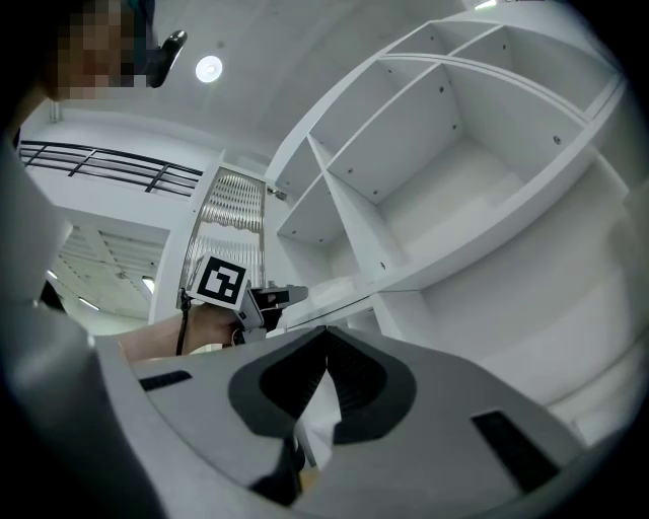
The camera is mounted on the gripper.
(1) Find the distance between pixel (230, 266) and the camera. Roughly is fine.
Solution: Looks like 18 cm.
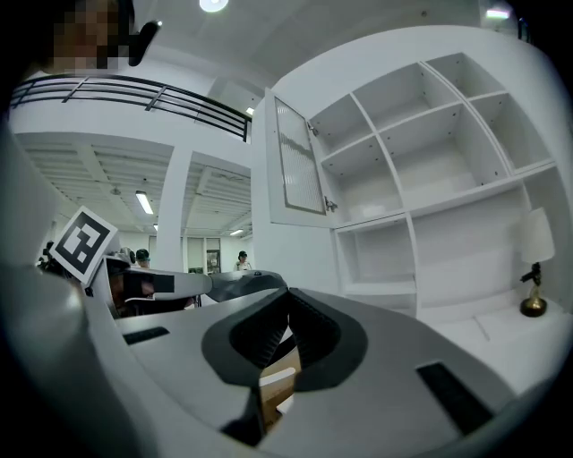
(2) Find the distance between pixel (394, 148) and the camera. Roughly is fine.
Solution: Looks like 48 cm.
